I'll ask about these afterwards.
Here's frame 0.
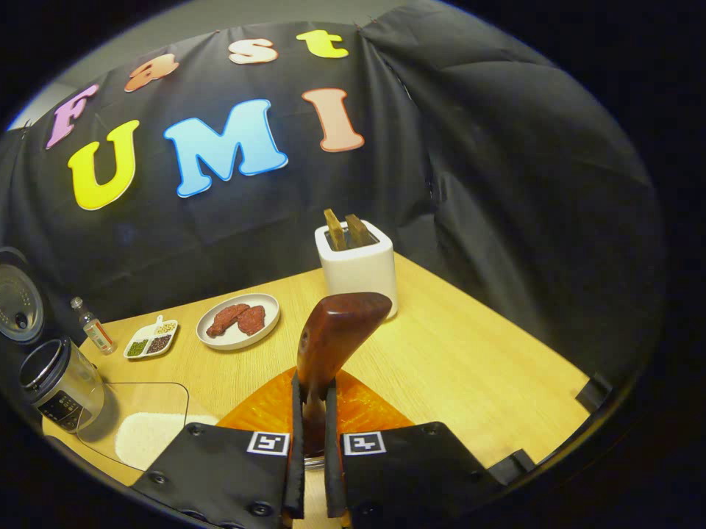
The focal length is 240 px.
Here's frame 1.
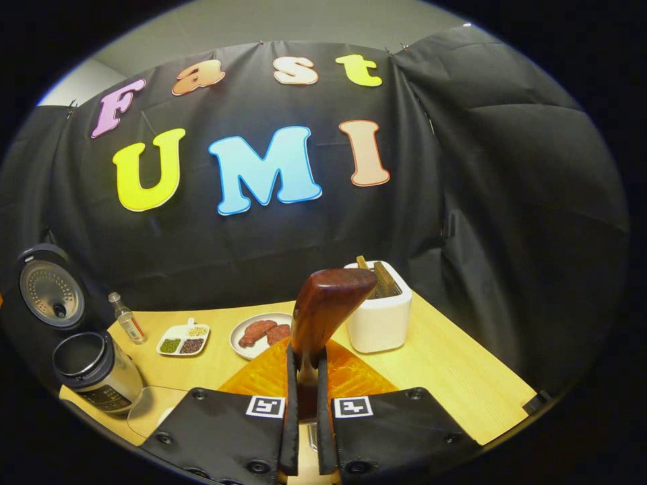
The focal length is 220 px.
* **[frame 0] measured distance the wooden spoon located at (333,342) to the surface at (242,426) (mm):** 57
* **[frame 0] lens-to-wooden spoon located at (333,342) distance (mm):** 86
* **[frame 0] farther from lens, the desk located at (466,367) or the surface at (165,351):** surface at (165,351)
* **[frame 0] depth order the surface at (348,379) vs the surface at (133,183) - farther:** surface at (133,183)
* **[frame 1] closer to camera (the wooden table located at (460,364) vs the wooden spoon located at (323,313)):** wooden spoon
